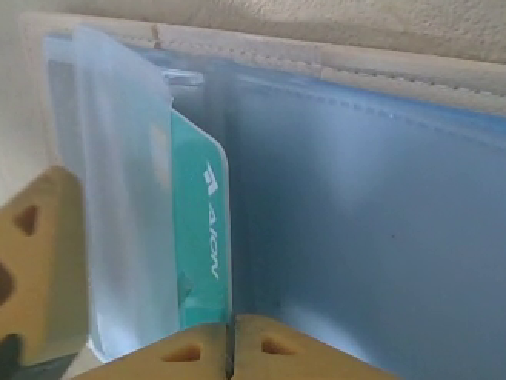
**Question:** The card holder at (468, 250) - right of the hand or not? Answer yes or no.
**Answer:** Yes.

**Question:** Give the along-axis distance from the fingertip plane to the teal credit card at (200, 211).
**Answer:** Estimated 1.6 cm.

